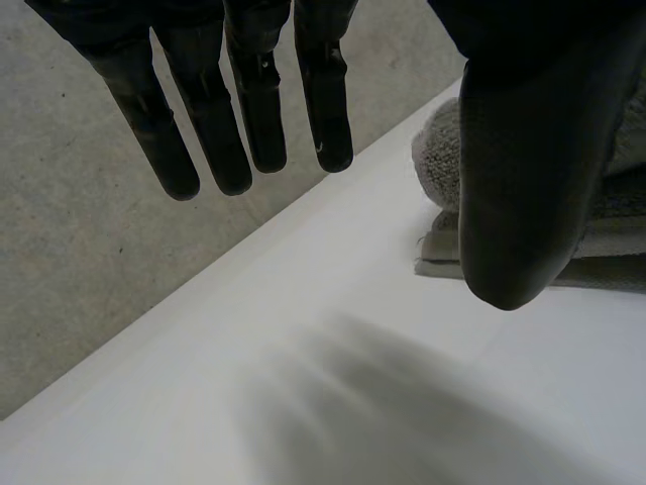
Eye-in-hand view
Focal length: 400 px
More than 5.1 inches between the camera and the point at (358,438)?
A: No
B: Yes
B
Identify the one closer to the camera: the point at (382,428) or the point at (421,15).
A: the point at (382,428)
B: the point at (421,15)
A
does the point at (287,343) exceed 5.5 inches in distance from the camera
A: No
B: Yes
B
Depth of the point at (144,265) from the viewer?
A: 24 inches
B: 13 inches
A
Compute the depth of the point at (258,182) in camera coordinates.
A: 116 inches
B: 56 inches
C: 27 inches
C
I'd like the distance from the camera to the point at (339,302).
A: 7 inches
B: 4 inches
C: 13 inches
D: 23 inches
C
